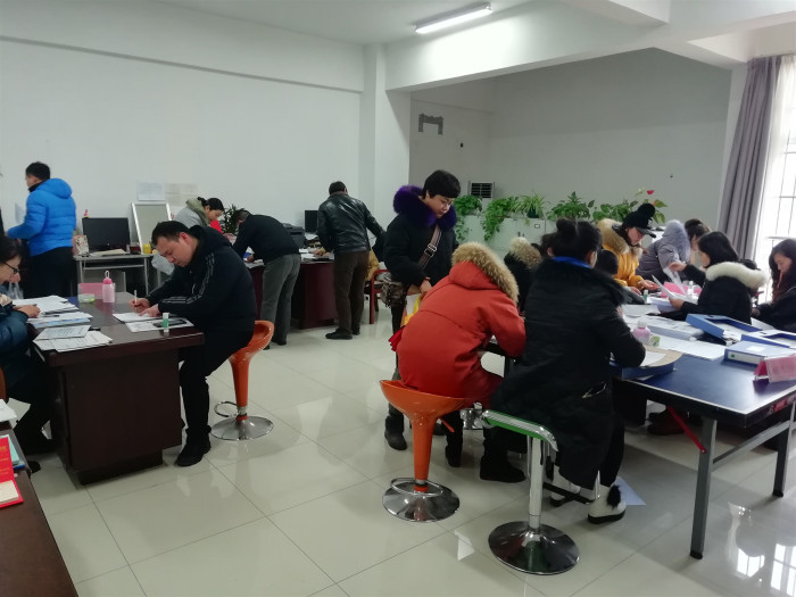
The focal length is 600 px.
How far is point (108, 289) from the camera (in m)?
3.773
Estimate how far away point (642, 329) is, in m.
2.959
